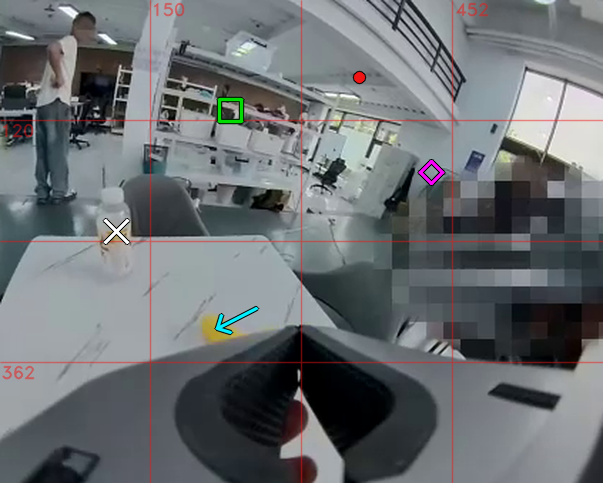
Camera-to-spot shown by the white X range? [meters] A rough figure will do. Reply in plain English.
Relative to the camera, the spot shown by the white X sits at a depth of 0.3 m.
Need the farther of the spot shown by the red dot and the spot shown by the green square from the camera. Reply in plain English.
Between the spot shown by the red dot and the spot shown by the green square, the one lying at greater depth is the spot shown by the red dot.
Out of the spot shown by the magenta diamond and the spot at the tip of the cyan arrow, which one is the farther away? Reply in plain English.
Between the spot shown by the magenta diamond and the spot at the tip of the cyan arrow, the greater distance from the camera belongs to the spot shown by the magenta diamond.
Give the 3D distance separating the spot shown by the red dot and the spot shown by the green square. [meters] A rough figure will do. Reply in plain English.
Straight-line distance, the spot shown by the red dot to the spot shown by the green square: 2.7 m.
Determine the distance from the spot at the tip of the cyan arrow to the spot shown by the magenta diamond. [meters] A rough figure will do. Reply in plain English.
The actual distance between the spot at the tip of the cyan arrow and the spot shown by the magenta diamond is close to 4.8 m.
